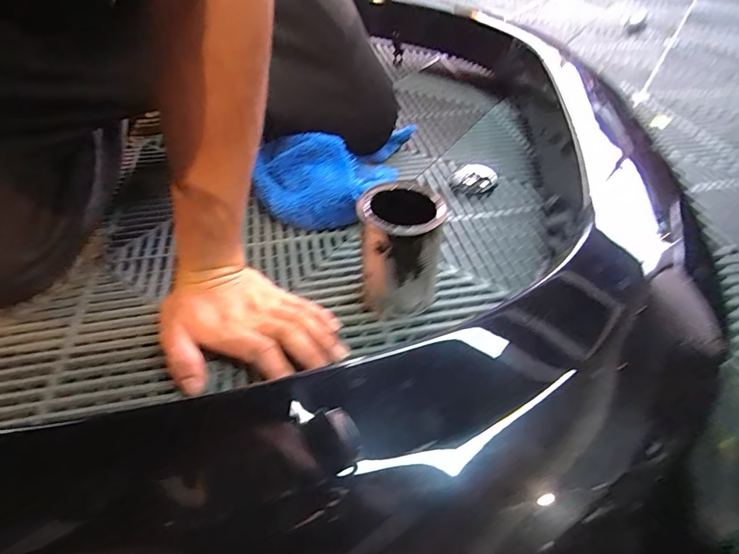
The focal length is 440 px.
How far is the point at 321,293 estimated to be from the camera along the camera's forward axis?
43.1cm

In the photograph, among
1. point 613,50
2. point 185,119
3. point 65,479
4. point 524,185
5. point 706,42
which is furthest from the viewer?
point 706,42

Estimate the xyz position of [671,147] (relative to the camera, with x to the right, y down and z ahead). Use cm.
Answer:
(50.4, -21.7, 72.8)

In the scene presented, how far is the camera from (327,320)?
0.396m

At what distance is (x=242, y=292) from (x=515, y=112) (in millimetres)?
559

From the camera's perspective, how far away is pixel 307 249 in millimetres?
485

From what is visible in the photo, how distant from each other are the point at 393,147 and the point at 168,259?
333 mm

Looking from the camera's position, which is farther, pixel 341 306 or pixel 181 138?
pixel 341 306

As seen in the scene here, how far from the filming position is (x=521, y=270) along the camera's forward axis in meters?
0.446

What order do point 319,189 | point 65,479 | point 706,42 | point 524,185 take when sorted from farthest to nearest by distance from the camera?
point 706,42 → point 524,185 → point 319,189 → point 65,479

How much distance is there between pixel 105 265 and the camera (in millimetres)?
462

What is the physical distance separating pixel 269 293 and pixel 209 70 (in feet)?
0.613

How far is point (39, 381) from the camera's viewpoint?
362 mm

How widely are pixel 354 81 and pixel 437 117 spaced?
248 millimetres

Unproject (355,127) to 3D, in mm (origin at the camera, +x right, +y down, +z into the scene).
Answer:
(-16, -179, 523)

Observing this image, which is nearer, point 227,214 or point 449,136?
point 227,214

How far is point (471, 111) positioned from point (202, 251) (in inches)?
21.56

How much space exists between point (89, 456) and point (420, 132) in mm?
580

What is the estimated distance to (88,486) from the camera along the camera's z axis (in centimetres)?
35.5

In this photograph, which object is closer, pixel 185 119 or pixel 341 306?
pixel 185 119

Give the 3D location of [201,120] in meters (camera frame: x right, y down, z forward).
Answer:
(-0.120, -0.111, 0.311)

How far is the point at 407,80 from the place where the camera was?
0.849m

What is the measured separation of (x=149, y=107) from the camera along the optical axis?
351mm
